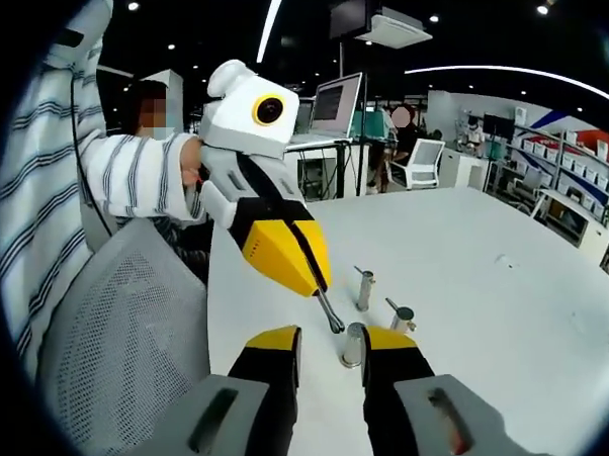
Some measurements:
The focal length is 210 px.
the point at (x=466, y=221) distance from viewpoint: 20 inches
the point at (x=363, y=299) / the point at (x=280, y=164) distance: 8 inches
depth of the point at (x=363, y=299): 10 inches
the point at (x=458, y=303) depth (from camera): 10 inches
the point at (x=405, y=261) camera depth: 14 inches
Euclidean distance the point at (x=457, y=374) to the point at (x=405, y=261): 9 inches
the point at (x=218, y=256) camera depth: 16 inches
